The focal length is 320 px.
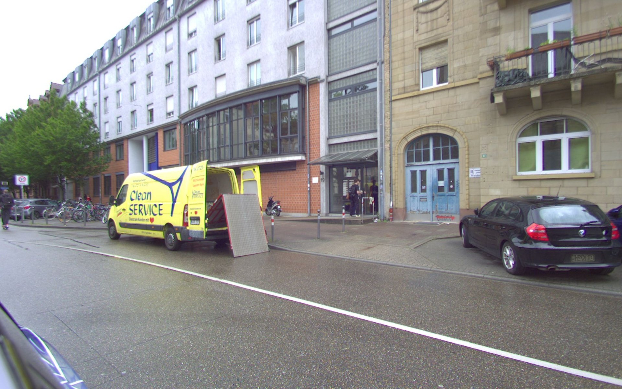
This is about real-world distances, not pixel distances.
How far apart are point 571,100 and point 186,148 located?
77.3ft

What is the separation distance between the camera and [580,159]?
10.5 m

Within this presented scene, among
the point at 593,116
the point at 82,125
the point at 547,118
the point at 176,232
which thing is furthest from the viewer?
the point at 82,125

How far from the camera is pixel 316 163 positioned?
16157 millimetres

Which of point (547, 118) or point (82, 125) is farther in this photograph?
point (82, 125)

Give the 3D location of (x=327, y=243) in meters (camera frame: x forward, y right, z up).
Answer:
(9.86, 0.65, -1.49)

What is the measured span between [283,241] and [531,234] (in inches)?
262

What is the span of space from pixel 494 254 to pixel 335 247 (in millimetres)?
3968

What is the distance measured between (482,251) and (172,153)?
82.5 ft

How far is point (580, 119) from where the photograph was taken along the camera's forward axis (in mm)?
10290

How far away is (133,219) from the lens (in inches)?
431

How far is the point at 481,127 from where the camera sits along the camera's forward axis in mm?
11905

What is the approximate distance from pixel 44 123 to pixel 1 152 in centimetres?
987

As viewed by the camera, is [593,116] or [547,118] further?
[547,118]

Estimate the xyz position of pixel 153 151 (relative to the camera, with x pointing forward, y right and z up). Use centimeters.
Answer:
(3201, -1514, 400)

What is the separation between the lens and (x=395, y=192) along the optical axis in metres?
14.5

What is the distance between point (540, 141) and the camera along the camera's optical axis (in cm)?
1095

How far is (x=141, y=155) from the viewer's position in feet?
113

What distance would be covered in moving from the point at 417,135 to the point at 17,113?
185ft

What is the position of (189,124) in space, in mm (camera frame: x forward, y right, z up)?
(24271, -8760, 5046)

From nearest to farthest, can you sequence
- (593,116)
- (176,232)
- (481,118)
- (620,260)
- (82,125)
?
(620,260) → (176,232) → (593,116) → (481,118) → (82,125)

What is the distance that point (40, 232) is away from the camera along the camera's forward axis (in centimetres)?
1516

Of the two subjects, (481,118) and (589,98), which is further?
(481,118)
